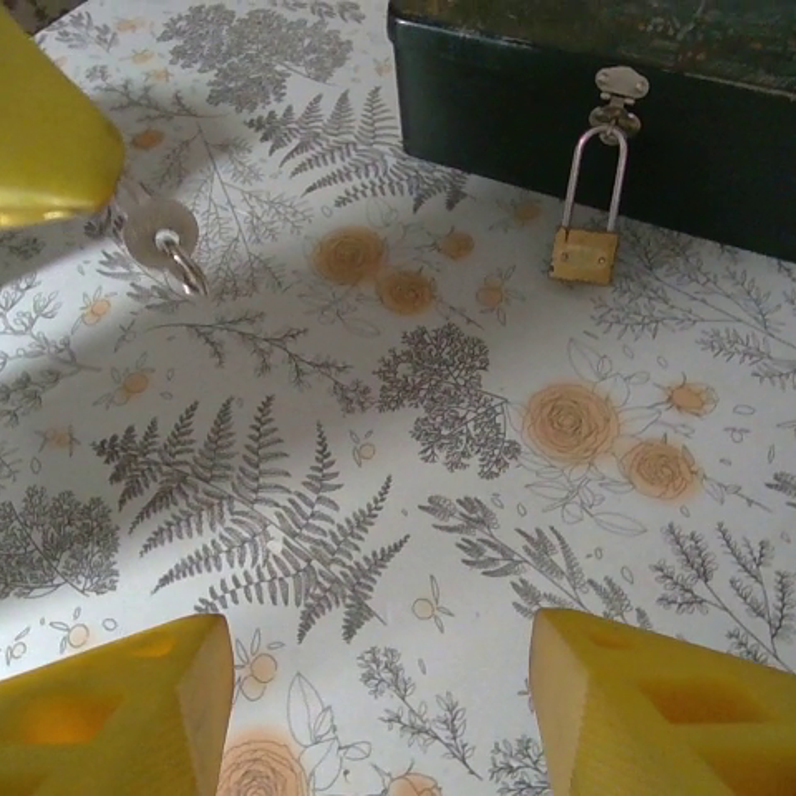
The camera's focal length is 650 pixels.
### Counting the padlock and the key near x=160, y=231, how many lie further right in the image than the key near x=160, y=231: none or one?
Options: one | none
one

### Suppose someone rolled the key near x=160, y=231 directly at the padlock. Would it head toward the left or right of the photo?
Options: left | right
right

### If you set aside whichever of the key near x=160, y=231 and the padlock is farther from the camera, is the padlock what remains?
Options: yes | no
no

